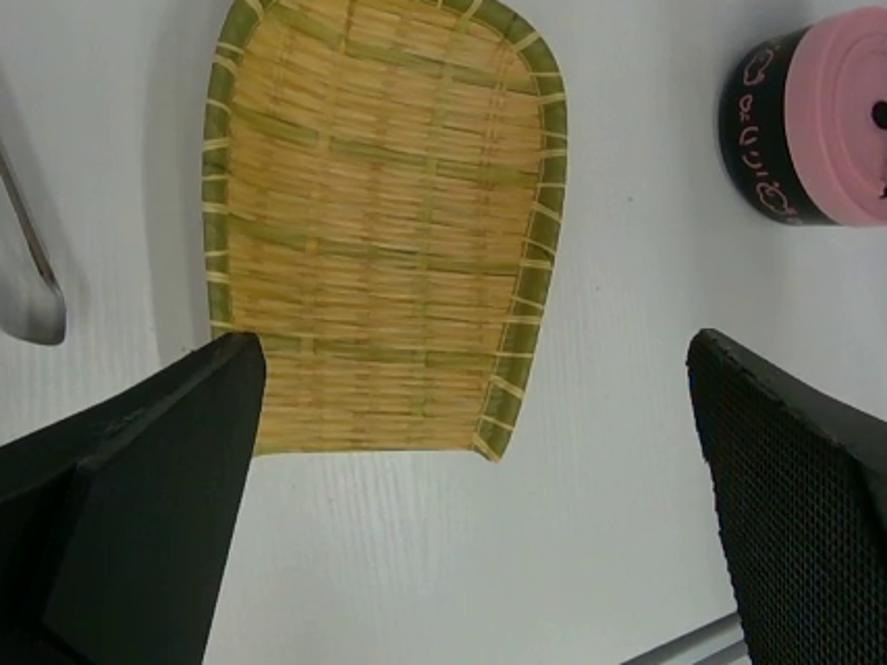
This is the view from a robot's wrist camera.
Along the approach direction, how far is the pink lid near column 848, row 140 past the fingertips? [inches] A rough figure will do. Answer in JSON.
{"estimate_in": 10}

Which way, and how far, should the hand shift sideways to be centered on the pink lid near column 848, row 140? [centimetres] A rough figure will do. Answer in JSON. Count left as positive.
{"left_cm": -20}

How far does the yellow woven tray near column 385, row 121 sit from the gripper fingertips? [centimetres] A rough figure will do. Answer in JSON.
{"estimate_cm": 24}

